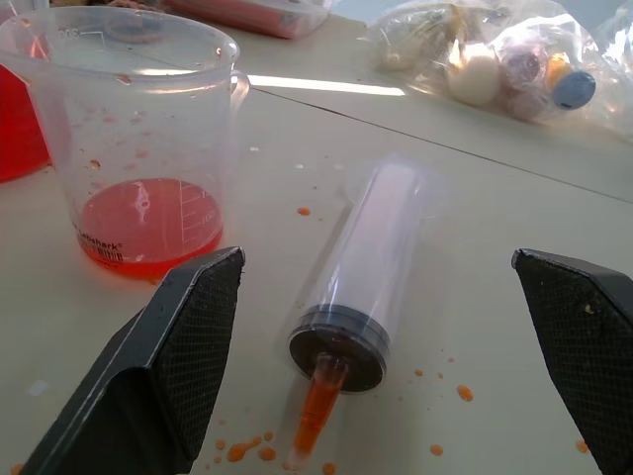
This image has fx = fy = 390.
Which one is closer to the lens, the point at column 418, row 44 or the point at column 540, row 289, in this image? Answer: The point at column 540, row 289
How far is it from the point at column 437, row 158 over to the point at column 303, row 324? No need to be exact. Answer: 23 cm
In this picture, how far from the camera is the point at column 437, row 158? No need to be exact. Answer: 32 cm
So how far away from us is the point at column 200, row 316 in this picture? No need to be exact. Answer: 7 cm
